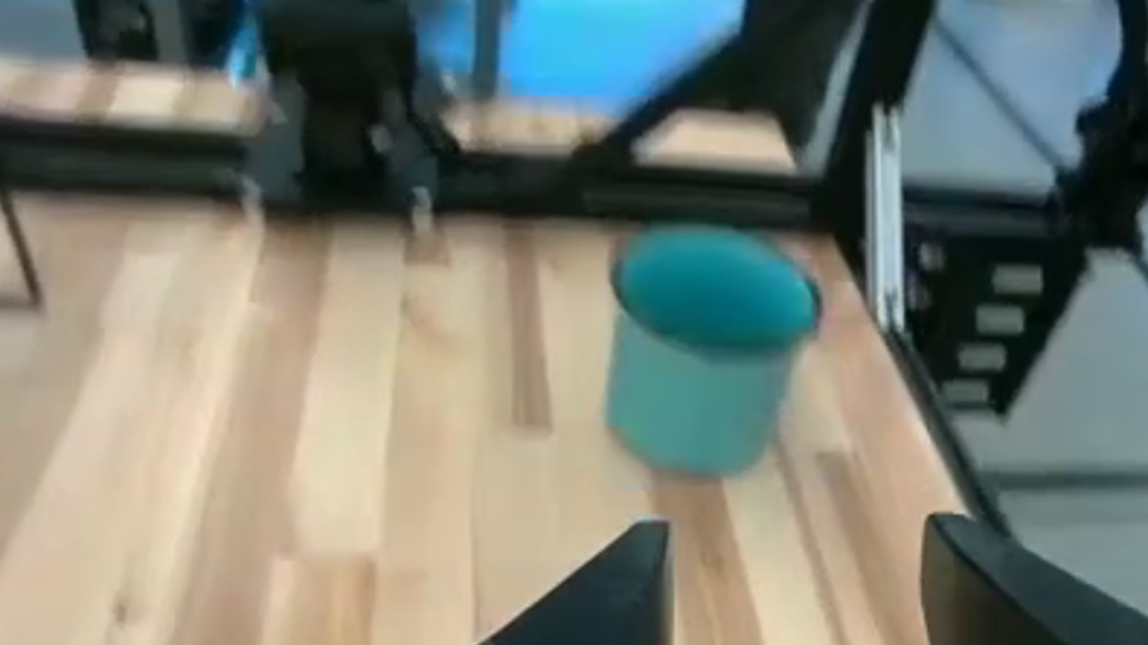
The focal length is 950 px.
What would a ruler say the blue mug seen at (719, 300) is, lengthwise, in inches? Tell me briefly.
At full length, the blue mug seen at (719, 300) measures close to 5.3 inches.
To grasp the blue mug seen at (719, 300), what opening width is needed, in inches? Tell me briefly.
Width-wise, the blue mug seen at (719, 300) comes in at 3.6 inches.
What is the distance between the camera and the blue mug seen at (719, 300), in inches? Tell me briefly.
The camera is separated from the blue mug seen at (719, 300) by 20.9 inches.
